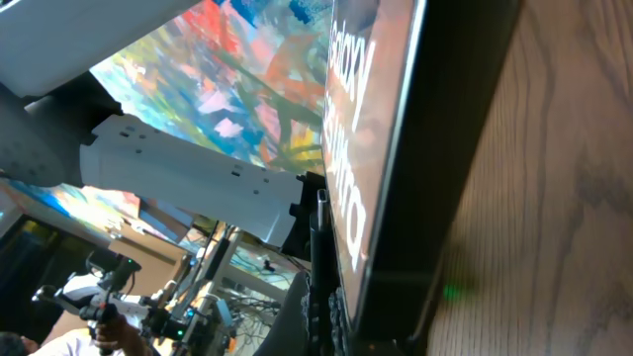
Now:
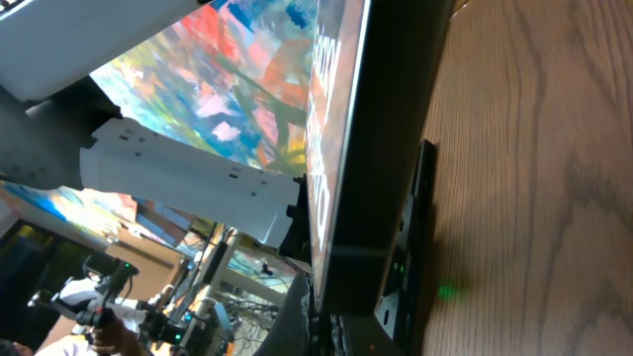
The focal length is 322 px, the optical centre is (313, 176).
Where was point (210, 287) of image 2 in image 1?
[212, 283]
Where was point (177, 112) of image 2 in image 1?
[179, 108]
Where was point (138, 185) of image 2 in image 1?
[140, 182]
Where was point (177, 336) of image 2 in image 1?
[179, 332]
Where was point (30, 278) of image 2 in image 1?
[33, 273]
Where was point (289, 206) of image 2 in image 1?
[292, 204]
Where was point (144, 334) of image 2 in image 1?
[147, 330]
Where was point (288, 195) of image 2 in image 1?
[291, 193]
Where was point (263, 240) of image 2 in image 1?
[266, 239]
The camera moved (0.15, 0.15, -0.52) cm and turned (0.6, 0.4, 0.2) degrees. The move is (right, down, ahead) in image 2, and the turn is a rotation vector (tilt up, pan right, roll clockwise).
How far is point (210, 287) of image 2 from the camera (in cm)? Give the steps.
Same point in image 1: (212, 283)
Lens distortion: small
Without the rotation = (212, 283) rotated by (-0.6, -0.4, -0.2) degrees = (210, 287)
Disparity in x = 210 - 210 = 0 px, too small to triangulate
Depth ≈ 133.1 cm
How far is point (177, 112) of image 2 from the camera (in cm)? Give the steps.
Same point in image 1: (179, 108)
Lens distortion: small
Without the rotation = (179, 108) rotated by (-0.6, -0.4, -0.2) degrees = (176, 112)
Disparity in x = 176 - 177 = -1 px, too small to triangulate
Depth ≈ 127.7 cm
